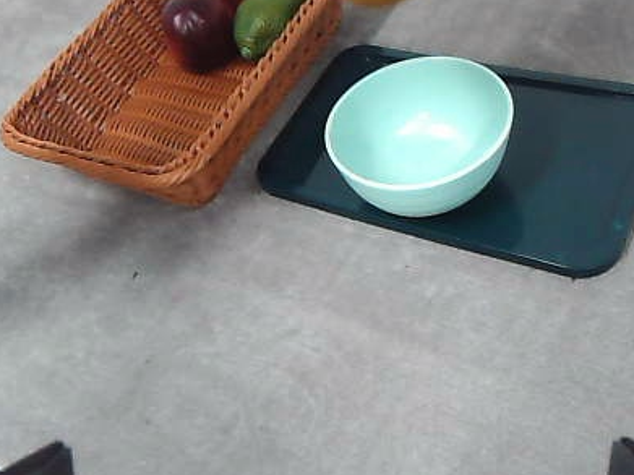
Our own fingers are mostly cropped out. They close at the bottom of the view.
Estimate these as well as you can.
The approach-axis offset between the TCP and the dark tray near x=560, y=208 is 35.1 centimetres.
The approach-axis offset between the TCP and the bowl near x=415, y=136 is 41.9 centimetres.
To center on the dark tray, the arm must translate right.
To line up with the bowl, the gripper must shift right.
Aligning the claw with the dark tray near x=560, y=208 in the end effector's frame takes 14.0 centimetres right and 5.0 centimetres down.
